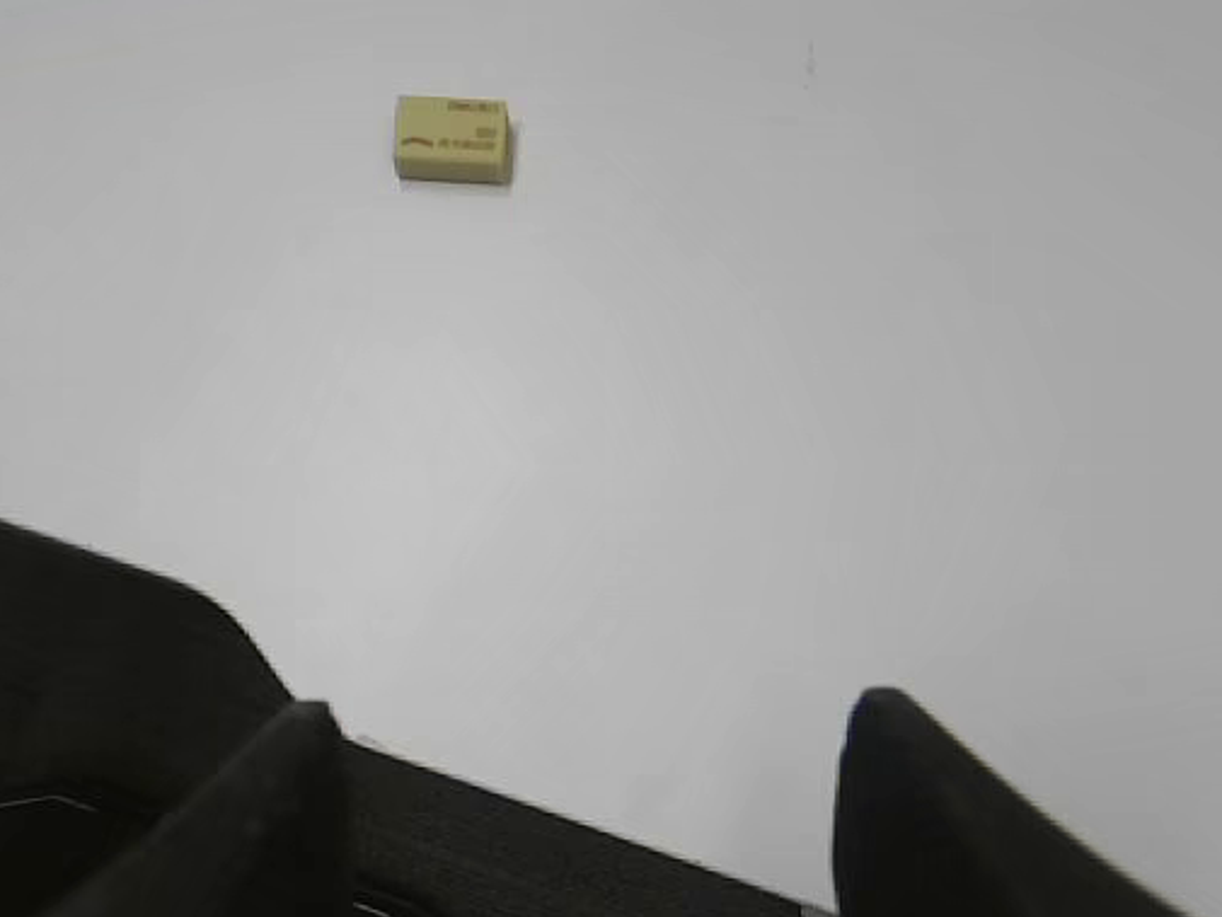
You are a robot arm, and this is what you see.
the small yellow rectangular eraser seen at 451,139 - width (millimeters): 23
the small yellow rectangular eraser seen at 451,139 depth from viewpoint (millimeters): 339
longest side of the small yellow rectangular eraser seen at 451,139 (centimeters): 3.2
